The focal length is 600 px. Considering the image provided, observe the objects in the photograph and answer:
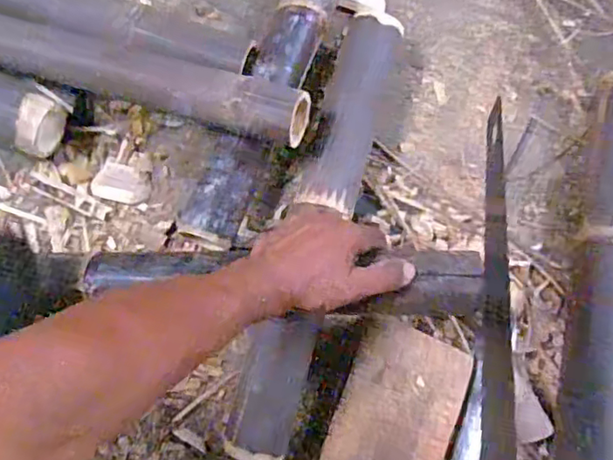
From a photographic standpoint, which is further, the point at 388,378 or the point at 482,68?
the point at 482,68

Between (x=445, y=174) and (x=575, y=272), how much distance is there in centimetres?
17.4

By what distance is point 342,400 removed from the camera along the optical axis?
59.1 centimetres

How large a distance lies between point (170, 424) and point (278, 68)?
39.3 cm

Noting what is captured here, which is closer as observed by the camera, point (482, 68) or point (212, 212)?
point (212, 212)

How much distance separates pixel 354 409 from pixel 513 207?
11.72 inches

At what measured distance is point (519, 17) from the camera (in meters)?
0.73

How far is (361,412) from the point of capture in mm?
586

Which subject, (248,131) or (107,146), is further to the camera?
(107,146)

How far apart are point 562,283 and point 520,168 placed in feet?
0.46

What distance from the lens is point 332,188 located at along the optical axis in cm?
61.0

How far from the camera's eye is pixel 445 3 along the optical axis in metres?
0.73

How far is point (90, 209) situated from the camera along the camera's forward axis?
0.66 m

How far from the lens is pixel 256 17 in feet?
2.29

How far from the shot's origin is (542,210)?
0.69 meters

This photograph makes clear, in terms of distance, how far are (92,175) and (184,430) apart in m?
0.30

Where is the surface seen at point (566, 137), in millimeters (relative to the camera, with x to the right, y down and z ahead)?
(305, -109, 704)

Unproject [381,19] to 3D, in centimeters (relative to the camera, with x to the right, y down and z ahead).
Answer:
(8.1, -23.0, 64.7)

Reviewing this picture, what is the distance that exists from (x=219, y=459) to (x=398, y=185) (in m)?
0.35

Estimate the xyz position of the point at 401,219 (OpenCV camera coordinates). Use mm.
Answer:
(105, -12, 665)

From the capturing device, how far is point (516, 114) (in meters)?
0.71
